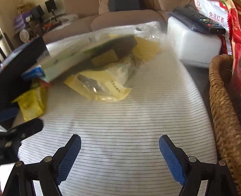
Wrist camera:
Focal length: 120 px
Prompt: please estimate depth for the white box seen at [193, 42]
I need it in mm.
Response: 183

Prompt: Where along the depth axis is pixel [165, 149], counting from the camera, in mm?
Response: 91

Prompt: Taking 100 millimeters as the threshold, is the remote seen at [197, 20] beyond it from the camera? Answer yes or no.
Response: yes

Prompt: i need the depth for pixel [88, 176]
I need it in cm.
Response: 12.0

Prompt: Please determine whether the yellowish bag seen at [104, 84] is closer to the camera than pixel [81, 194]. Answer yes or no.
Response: no

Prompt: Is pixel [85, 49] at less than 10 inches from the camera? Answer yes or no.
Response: yes

